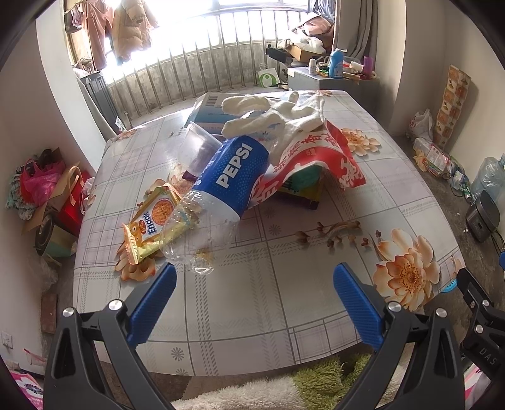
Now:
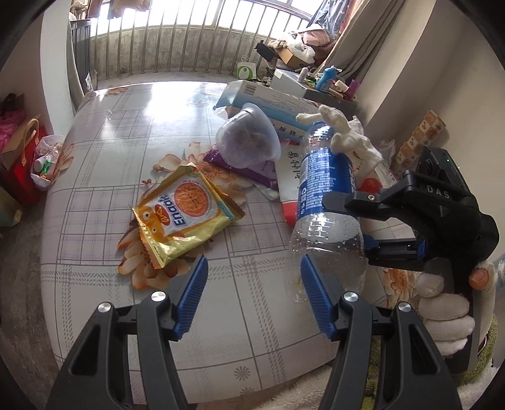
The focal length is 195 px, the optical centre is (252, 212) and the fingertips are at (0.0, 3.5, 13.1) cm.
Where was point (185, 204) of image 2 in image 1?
[157, 217]
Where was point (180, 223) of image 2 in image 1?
[152, 231]
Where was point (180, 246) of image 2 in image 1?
[149, 248]
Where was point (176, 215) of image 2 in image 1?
[150, 226]
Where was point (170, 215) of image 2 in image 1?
[147, 226]
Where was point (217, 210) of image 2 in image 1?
[178, 218]
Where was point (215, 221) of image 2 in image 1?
[176, 227]
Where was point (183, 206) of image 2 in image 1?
[156, 218]
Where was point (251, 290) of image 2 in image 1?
[196, 285]
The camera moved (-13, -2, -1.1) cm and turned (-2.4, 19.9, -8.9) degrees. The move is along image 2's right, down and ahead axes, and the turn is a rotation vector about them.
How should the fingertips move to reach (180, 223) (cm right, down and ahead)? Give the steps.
Match in image 1: (152, 231)
Lens distortion: too large to triangulate
Estimated depth ≈ 18.1 cm
Right of the camera ≈ -7.0 cm
Down from the camera ≈ 1.1 cm
Offset = (right, down, depth) - fingertips = (-7.0, 1.1, 18.1) - (0.0, 3.5, 13.1) = (-7.0, -2.4, 5.0) cm
Would closing now pinch that exact spot? no
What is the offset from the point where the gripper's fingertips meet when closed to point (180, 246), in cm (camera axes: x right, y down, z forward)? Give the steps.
Match in image 1: (149, 248)
Lens distortion: too large to triangulate
Estimated depth ≈ 16.9 cm
Right of the camera ≈ -6.6 cm
Down from the camera ≈ 3.2 cm
Offset = (right, down, depth) - fingertips = (-6.6, 3.2, 16.9) - (0.0, 3.5, 13.1) = (-6.6, -0.3, 3.8) cm
Would closing now pinch that exact spot? no
